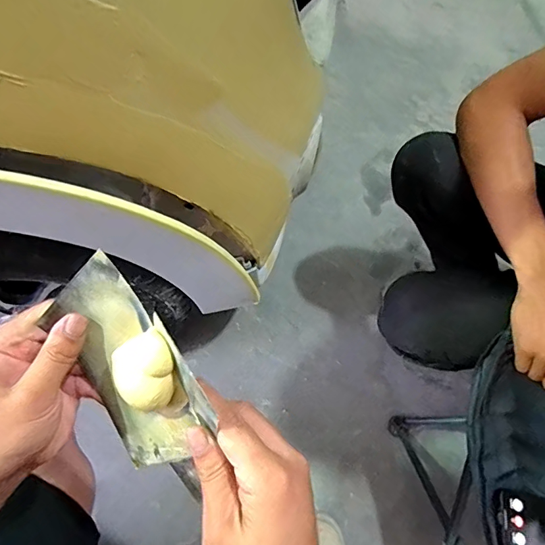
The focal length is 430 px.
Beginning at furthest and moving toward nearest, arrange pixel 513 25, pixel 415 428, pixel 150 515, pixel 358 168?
pixel 513 25, pixel 358 168, pixel 415 428, pixel 150 515

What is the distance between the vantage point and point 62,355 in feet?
0.934

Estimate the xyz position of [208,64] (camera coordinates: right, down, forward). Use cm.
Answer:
(-7.4, -24.0, 49.7)

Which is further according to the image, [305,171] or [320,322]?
[320,322]

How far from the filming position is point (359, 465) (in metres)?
0.847

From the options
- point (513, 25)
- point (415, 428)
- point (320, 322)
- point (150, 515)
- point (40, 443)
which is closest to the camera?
point (40, 443)

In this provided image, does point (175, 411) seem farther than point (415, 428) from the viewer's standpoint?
No

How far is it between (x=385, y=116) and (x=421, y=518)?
1.054m

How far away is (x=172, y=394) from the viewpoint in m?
0.287

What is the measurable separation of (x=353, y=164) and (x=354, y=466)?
76.2cm

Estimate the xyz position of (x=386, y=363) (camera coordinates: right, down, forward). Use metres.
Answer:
(0.252, 0.201, 0.953)

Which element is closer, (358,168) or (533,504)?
(533,504)

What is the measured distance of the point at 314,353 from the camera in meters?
0.949

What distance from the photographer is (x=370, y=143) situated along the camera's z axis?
48.63 inches

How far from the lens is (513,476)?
586mm

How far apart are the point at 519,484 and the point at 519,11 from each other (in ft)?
5.702

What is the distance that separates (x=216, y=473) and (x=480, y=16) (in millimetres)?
1897

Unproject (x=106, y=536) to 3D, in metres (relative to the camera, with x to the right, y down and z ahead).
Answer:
(-0.284, 0.451, 0.735)

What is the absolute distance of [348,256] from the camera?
1.059 meters

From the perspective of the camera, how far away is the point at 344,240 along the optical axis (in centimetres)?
110.0

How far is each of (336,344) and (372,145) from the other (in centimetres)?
60.5

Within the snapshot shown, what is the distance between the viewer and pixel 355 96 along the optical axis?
131.9 cm

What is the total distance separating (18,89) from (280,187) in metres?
0.316
